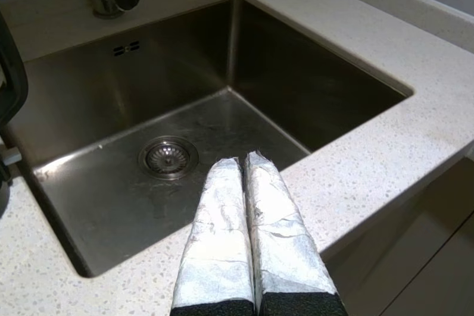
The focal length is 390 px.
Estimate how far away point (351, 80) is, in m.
0.62
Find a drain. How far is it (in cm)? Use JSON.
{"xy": [167, 160], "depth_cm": 74.3}
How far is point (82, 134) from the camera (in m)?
0.72
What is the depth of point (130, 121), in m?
0.78
